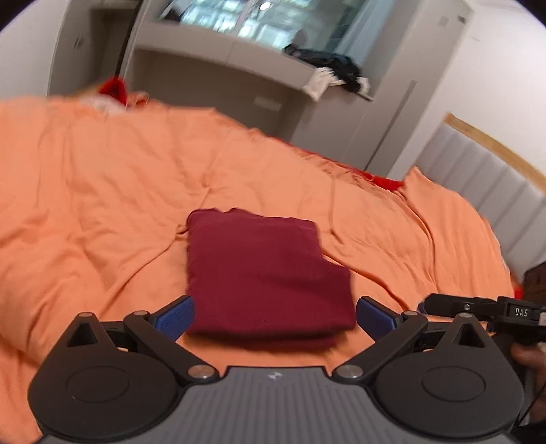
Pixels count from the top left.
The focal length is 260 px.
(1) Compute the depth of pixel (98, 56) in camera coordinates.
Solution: about 133.2 cm
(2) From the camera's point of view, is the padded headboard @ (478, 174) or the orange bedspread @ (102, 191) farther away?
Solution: the padded headboard
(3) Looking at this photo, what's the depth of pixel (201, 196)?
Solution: about 49.4 cm
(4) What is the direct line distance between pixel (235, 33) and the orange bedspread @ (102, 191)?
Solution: about 222.3 cm
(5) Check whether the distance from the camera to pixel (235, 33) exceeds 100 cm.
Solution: yep
